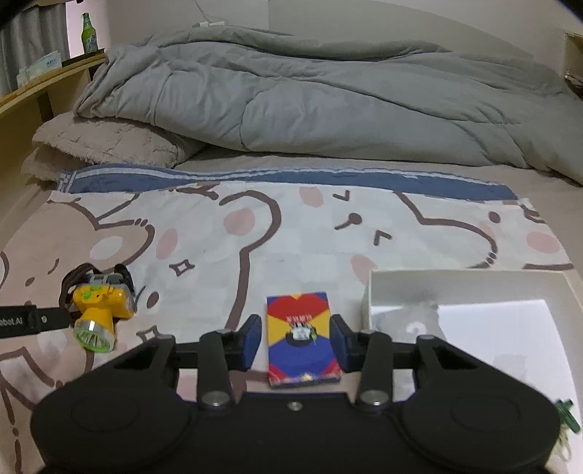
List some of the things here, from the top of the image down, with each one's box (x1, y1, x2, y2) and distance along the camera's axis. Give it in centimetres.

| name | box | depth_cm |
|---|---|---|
| gray comforter | [74, 27, 583, 183] | 48.8 |
| yellow headlamp | [73, 273, 135, 353] | 23.7 |
| playing card box | [267, 292, 341, 387] | 21.7 |

